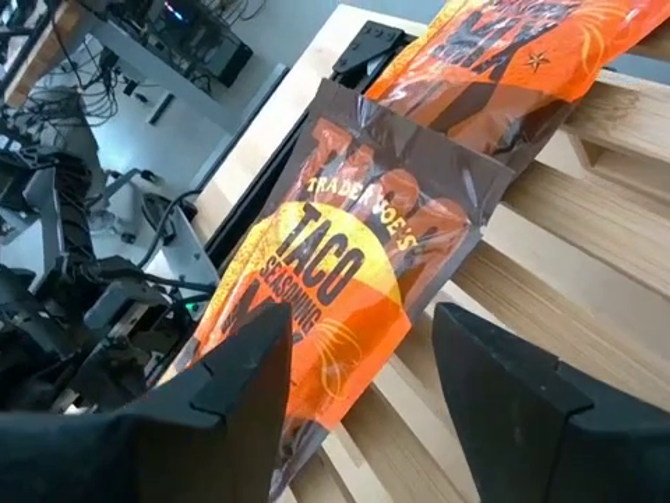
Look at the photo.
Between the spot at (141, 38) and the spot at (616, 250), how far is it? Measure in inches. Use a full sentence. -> As the crow flies, the spot at (616, 250) to the spot at (141, 38) is 80.0 in.
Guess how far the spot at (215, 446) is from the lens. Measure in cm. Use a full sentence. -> Measured from the camera, the spot at (215, 446) is 5.1 cm away.
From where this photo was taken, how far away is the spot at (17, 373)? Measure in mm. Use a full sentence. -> The depth of the spot at (17, 373) is 275 mm.
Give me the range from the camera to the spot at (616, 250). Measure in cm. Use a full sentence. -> The camera is separated from the spot at (616, 250) by 11.7 cm.
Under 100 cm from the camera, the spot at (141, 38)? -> nope
